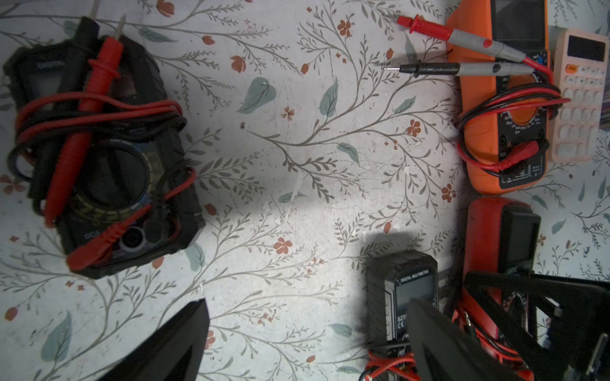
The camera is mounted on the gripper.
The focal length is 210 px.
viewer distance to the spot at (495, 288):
7.3in
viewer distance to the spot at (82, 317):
5.6in
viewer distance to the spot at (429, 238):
8.7in
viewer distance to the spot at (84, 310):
5.6in
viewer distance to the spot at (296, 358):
7.3in
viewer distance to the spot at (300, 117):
7.0in
